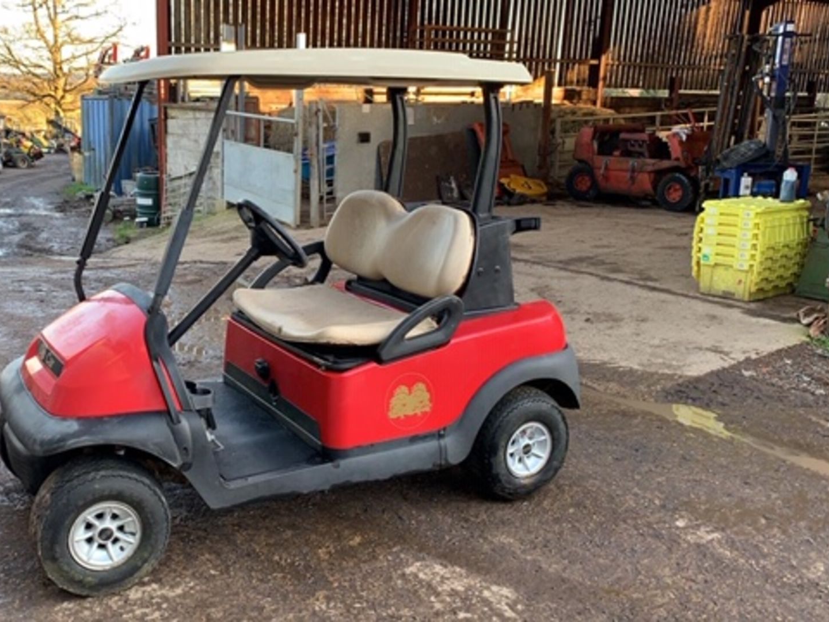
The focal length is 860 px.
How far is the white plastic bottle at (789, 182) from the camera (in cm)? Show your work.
Edges: (791, 166), (786, 201)
Real span: about 26.4 cm
Span in pixels = sqrt((791 - 786)^2 + (201 - 166)^2) = 35 px
Distance = focal length * real span / span in pixels = 860 * 26.4 / 35 = 648.7 cm
